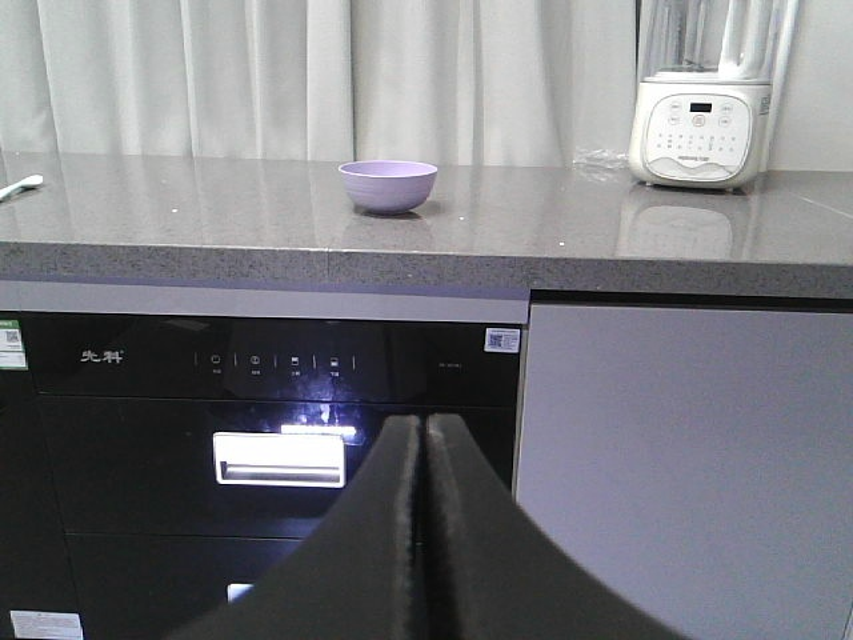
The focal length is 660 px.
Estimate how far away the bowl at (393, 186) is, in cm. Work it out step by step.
Actual size ≈ 11.0 cm
Edge pixels: (345, 186), (431, 186)
Size in pixels = 431 - 345 = 86 px
Distance from the camera = focal length * actual size / size in pixels = 660 * 11.0 / 86 = 84.4 cm
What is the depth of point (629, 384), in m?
0.78
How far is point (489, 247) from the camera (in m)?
0.74
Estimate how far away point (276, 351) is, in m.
0.79
